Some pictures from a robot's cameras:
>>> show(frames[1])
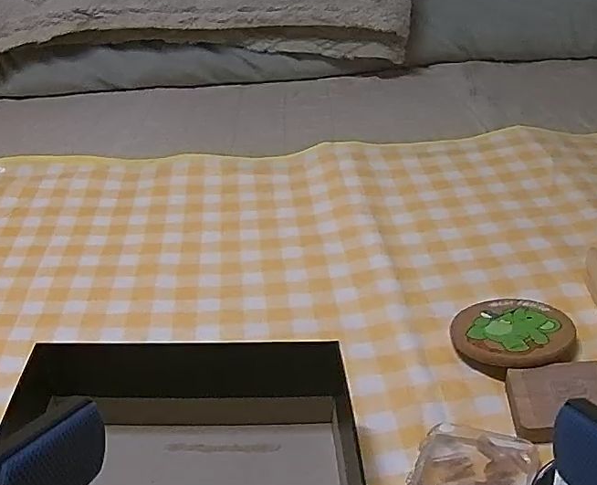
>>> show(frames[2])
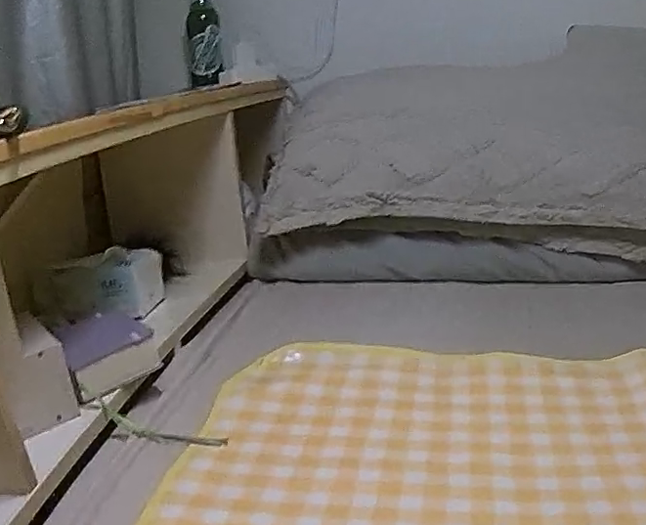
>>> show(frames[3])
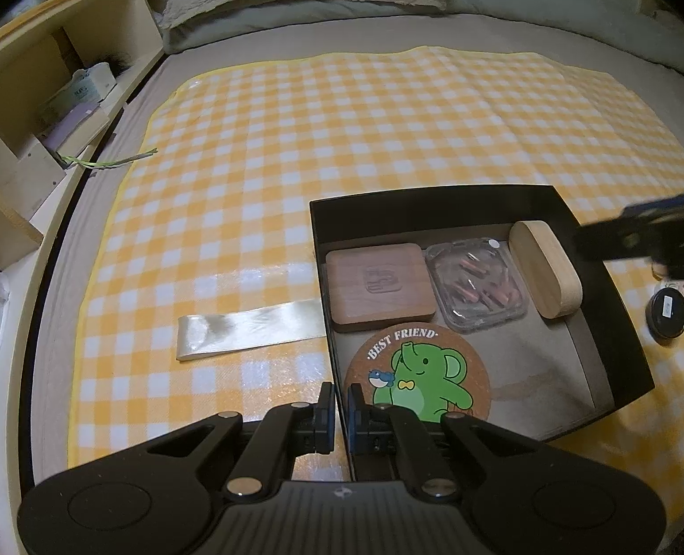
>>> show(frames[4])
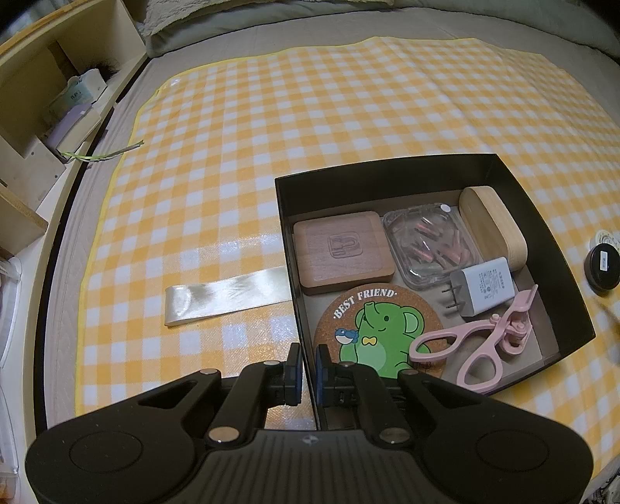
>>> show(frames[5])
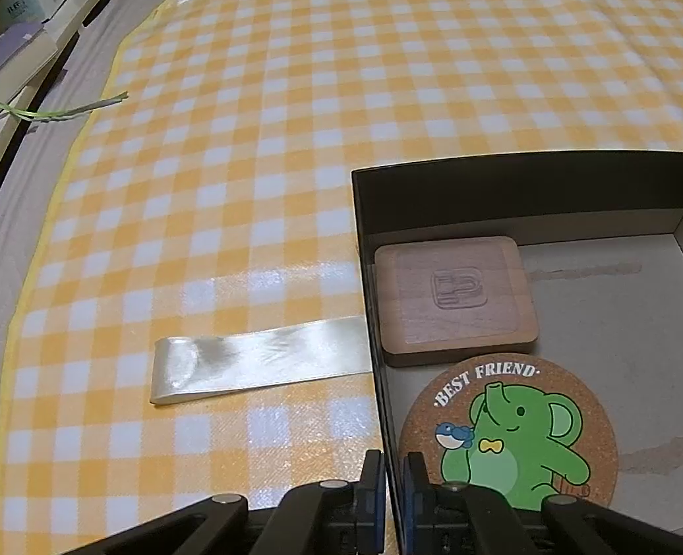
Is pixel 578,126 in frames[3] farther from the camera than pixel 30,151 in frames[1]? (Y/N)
N.
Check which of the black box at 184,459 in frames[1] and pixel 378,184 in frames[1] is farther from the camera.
Pixel 378,184 in frames[1].
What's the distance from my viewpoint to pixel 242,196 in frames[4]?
Roughly 280 millimeters.
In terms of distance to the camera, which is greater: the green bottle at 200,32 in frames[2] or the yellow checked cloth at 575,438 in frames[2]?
The green bottle.
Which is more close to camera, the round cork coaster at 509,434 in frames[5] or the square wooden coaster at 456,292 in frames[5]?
The round cork coaster.
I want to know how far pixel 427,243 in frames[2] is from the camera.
Roughly 1115 millimeters.
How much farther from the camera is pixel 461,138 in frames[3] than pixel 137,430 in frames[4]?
300 millimeters.
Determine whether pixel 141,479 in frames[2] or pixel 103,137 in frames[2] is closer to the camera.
Pixel 141,479 in frames[2].
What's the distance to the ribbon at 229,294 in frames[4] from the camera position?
Roughly 232 millimeters.
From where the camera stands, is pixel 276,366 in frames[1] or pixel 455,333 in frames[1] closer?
Pixel 276,366 in frames[1].
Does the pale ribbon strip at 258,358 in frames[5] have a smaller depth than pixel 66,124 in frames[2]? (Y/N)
Y.
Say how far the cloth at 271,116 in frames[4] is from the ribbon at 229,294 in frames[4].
Roughly 260 millimeters.
